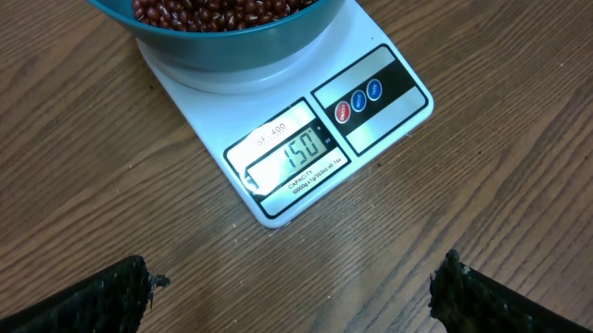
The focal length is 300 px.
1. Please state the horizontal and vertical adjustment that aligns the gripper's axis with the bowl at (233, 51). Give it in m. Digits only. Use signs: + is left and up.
0.030, 0.059
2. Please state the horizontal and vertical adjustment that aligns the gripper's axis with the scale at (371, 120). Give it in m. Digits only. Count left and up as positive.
-0.052, 0.009
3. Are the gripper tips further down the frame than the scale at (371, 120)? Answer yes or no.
Yes
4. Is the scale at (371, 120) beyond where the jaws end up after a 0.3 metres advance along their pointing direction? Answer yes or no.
No
